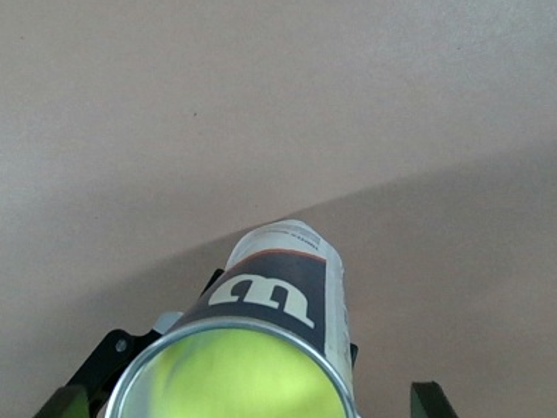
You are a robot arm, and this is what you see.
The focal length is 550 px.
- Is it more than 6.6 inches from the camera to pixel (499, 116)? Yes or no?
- Yes
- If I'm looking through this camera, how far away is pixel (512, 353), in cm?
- It's roughly 36.4 centimeters from the lens.
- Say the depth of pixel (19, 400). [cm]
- Around 38.5 centimeters.
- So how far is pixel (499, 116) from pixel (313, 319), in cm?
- Just about 22.4 centimeters.
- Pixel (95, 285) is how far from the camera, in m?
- About 0.367 meters from the camera.
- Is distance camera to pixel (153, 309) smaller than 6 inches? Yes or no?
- No
